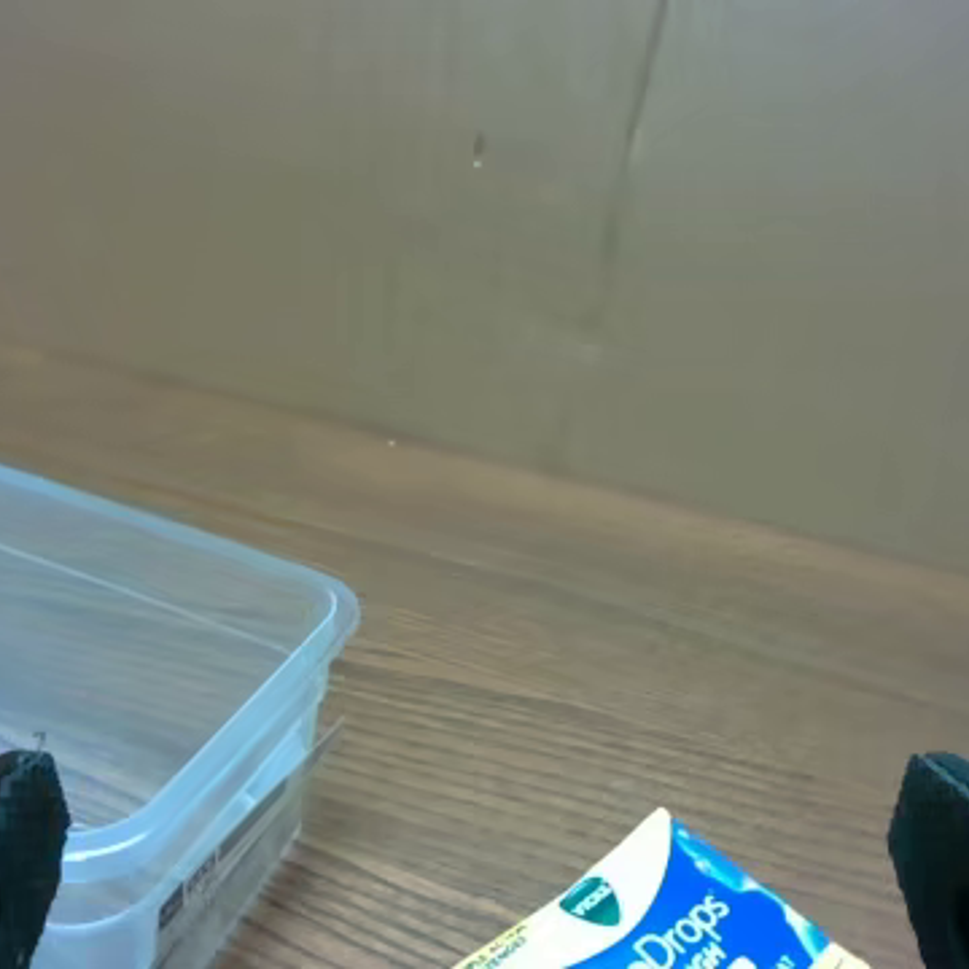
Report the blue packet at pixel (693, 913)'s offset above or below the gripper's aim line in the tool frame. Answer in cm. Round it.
17 centimetres down
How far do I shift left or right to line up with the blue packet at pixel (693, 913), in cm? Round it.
7 centimetres to the right
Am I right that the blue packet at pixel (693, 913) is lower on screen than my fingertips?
yes
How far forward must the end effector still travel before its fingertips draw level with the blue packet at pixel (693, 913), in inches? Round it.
5 inches
